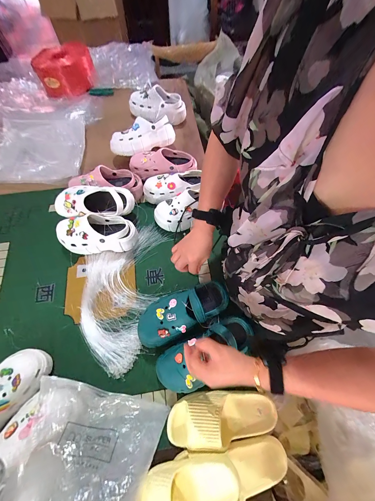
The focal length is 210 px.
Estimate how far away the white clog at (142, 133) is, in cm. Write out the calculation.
Endpoints: (110, 145), (173, 127)
True span ≈ 26.3 cm
Span in the image = √((173 - 110)² + (145 - 127)²) = 66 px
Depth = focal length · true span / span in the image = 210 · 26.3 / 66 = 83.7 cm
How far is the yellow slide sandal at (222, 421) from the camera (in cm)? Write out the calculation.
Endpoints: (166, 421), (277, 421)
True span ≈ 26.3 cm
Span in the image = 277 - 166 = 111 px
Depth = focal length · true span / span in the image = 210 · 26.3 / 111 = 49.8 cm
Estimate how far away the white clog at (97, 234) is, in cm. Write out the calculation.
Endpoints: (56, 237), (137, 230)
True span ≈ 26.3 cm
Span in the image = √((137 - 56)² + (237 - 230)²) = 81 px
Depth = focal length · true span / span in the image = 210 · 26.3 / 81 = 68.2 cm
